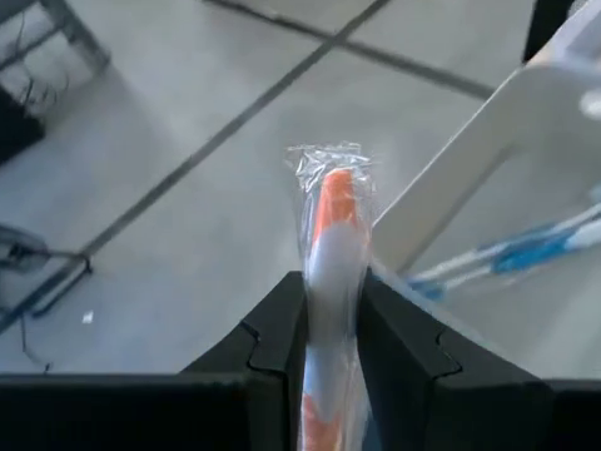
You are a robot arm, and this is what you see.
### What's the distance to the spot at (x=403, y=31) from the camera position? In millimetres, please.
About 1942 mm from the camera.

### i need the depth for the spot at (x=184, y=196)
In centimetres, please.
It's about 168.2 cm away.

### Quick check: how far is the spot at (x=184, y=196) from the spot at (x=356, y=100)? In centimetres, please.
My estimate is 83.1 cm.

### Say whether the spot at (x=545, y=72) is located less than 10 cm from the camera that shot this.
no

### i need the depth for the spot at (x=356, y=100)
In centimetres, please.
It's roughly 174.0 cm from the lens.

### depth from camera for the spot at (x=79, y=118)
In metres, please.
The camera is 2.273 m from the spot at (x=79, y=118).

